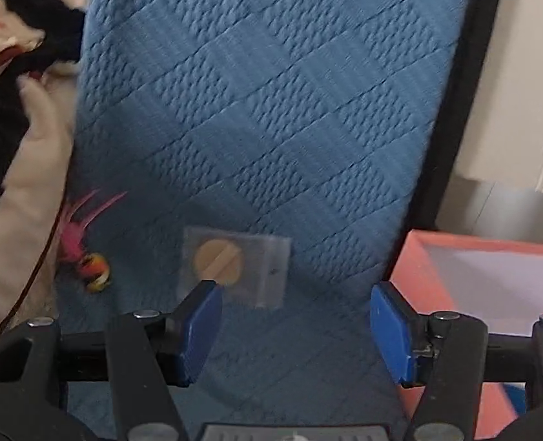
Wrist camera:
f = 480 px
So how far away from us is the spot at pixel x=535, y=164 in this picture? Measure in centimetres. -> 49.7
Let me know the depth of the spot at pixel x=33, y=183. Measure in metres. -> 0.375
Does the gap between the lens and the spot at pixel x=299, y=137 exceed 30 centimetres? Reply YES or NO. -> YES
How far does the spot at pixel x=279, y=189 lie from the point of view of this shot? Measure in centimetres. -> 49.4
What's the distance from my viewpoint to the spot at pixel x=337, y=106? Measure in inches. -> 17.8
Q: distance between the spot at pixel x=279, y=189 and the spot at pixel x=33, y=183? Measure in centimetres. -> 24.2
